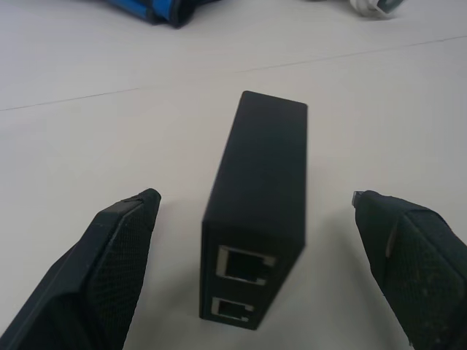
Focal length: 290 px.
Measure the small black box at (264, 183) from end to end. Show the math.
Physical size ~ 7.2 cm
Opposite edges: (233, 325), (283, 99)
Apparent size = sqrt((283 - 233)**2 + (325 - 99)**2) = 231 px
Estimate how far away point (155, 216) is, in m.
0.093
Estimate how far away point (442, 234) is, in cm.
6.2
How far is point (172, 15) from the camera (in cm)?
22.7
